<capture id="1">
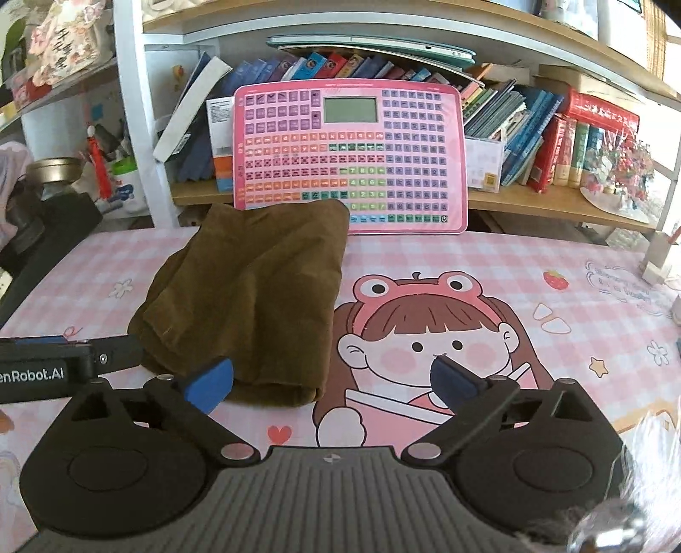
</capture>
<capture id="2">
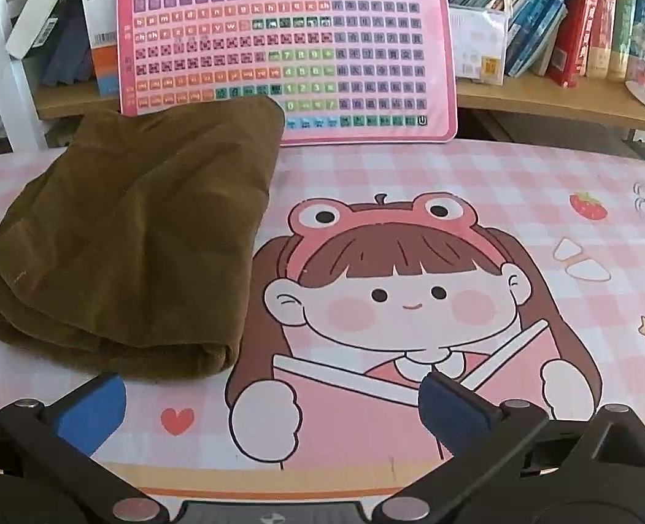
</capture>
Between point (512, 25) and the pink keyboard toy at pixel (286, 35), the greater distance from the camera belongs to point (512, 25).
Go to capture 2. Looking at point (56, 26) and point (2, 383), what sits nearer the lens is point (2, 383).
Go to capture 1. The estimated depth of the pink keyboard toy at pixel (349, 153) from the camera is 38.5 cm.
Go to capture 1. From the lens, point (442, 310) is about 29.6 cm away.
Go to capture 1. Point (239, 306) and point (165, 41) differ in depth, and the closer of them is point (239, 306).
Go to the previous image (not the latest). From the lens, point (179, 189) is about 47.5 cm away.
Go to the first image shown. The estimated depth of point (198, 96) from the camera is 34.6 cm.
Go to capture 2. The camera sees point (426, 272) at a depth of 28.6 cm.
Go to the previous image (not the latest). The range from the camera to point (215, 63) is 32.9 cm.
